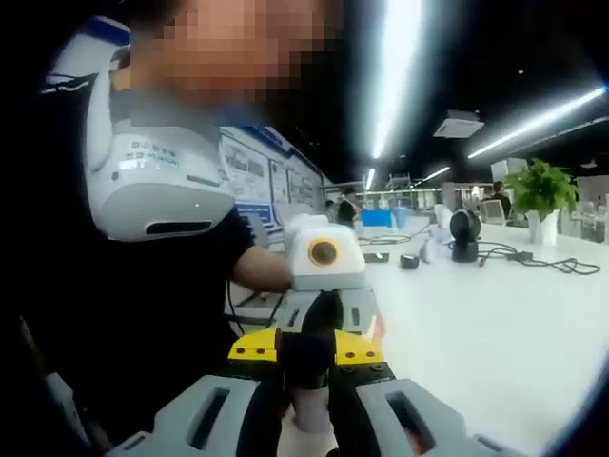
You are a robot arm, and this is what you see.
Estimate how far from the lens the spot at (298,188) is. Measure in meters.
3.84 m.
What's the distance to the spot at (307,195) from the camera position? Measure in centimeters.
436 cm.
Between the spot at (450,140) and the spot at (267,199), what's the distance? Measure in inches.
156 in.
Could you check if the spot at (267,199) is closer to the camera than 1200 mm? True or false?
False.
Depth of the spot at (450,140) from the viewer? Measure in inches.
130 in.
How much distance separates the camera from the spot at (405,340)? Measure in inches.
7 in.
